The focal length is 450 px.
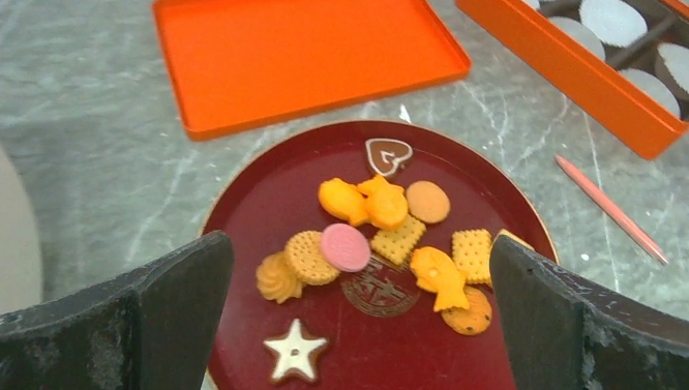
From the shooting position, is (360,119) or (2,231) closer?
(2,231)

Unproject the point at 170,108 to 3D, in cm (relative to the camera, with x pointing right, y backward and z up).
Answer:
(-17.2, -45.5, 8.7)

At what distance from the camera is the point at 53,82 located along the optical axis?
460 mm

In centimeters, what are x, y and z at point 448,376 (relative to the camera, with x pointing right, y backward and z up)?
(8.1, -34.2, -14.0)

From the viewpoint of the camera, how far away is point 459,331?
354 millimetres

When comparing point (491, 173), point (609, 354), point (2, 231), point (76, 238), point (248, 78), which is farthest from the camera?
point (248, 78)

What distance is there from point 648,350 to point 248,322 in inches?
12.72

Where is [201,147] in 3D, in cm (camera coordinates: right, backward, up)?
(-13.5, -43.4, 4.5)

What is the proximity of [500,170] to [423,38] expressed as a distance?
21.4cm

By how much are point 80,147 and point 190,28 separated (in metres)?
0.183

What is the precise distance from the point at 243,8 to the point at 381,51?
0.564 ft

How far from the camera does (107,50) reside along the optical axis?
48.7 cm

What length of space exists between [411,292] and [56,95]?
389mm

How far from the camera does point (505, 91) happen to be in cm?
50.3

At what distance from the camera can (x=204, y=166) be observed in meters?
0.424

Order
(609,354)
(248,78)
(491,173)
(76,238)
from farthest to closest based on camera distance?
1. (248,78)
2. (491,173)
3. (76,238)
4. (609,354)

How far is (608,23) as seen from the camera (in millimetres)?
548

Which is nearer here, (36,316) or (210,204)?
(36,316)

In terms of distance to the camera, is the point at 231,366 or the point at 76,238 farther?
the point at 76,238

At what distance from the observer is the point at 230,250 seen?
15.5cm

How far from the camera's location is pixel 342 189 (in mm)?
395

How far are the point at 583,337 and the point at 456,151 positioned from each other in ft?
1.200

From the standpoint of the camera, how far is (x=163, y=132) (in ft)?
1.441
